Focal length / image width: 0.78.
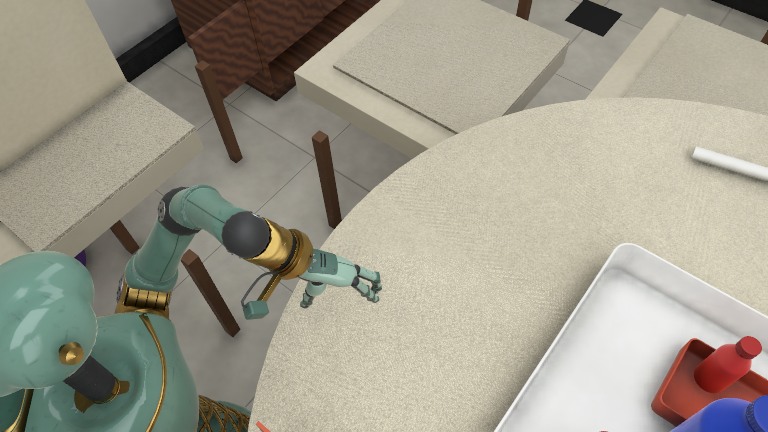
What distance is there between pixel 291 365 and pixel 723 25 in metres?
2.447

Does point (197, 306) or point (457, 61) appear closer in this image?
point (457, 61)

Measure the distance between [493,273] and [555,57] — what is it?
86.8cm

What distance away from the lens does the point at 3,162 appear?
149.3cm

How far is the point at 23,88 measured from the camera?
4.713ft

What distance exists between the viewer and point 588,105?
1.284 metres

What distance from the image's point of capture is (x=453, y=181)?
1.182 meters

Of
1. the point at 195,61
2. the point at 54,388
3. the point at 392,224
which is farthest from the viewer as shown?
the point at 195,61

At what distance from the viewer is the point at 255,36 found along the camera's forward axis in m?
2.076

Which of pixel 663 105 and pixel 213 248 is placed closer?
pixel 663 105

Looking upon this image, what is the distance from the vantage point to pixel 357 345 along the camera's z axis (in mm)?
999

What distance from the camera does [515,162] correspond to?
3.949ft

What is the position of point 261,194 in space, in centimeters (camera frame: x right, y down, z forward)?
(-43.1, -7.6, 211.0)

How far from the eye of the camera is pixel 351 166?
2.167 metres

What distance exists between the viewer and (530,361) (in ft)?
3.198

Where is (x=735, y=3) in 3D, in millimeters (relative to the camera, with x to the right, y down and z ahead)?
(1503, -908, 2565)

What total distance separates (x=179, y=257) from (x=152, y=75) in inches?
69.58

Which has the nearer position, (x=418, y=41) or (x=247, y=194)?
(x=418, y=41)

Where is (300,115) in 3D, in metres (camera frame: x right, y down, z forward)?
(-0.322, -0.388, 2.314)

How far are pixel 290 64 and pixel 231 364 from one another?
1198 millimetres

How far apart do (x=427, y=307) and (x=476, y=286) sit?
9.6 centimetres

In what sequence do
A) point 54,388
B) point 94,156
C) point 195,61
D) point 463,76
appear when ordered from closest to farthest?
point 54,388 → point 94,156 → point 463,76 → point 195,61

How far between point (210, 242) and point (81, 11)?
81.7 cm
